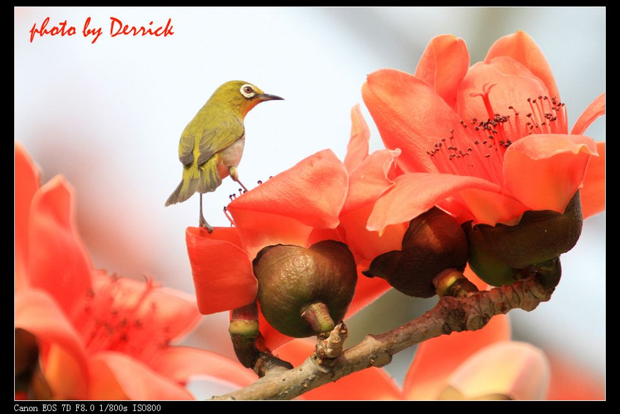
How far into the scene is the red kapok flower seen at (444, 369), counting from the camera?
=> 602 millimetres or so.
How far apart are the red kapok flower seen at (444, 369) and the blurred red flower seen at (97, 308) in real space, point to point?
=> Around 204 millimetres.
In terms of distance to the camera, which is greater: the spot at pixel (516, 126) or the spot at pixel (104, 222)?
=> Probably the spot at pixel (104, 222).
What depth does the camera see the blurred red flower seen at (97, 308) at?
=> Looks like 566 millimetres.
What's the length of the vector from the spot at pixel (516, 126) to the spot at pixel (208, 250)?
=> I get 160 millimetres.
